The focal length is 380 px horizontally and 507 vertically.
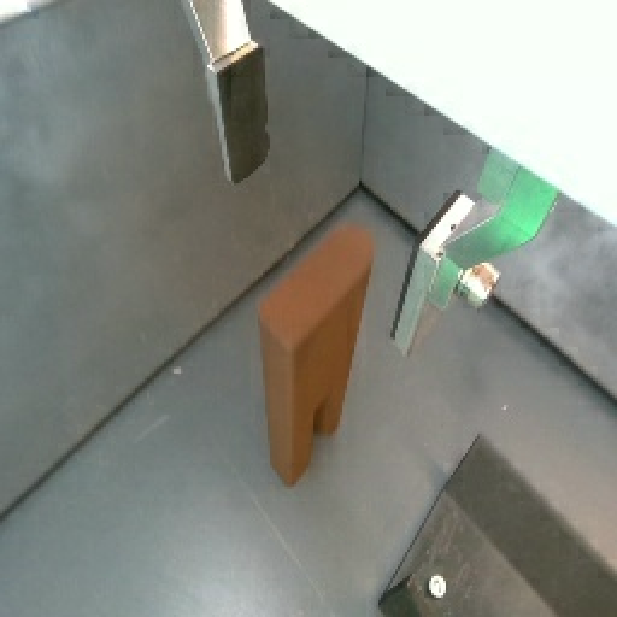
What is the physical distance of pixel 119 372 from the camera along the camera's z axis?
292mm

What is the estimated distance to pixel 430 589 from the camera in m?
0.24

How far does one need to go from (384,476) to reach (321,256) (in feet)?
0.53

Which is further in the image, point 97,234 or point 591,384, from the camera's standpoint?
point 591,384

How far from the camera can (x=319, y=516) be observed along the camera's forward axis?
268 millimetres

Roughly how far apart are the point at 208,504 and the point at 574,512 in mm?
268

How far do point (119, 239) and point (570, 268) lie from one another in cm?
37.2

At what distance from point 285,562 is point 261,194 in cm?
23.1

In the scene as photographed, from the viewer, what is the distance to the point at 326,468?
0.931ft

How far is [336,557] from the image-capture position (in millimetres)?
257

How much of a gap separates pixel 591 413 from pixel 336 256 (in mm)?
272

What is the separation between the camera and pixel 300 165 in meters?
0.37

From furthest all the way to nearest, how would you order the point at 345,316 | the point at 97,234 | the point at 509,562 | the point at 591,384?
the point at 591,384 → the point at 97,234 → the point at 509,562 → the point at 345,316

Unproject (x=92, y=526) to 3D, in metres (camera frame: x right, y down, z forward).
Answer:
(-0.146, 0.115, 0.262)

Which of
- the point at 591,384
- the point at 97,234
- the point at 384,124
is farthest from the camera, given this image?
the point at 384,124

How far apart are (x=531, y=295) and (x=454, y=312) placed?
66 millimetres

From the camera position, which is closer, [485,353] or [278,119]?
[485,353]

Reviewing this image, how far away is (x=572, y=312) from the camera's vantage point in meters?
0.32

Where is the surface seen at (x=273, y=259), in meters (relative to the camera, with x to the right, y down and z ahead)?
(-0.027, -0.035, 0.361)

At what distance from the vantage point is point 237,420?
0.981 feet

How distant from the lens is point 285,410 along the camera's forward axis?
19.6 centimetres

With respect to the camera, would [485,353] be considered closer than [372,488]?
No

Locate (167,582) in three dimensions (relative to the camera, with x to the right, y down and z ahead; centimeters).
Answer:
(-8.9, 13.7, 24.8)
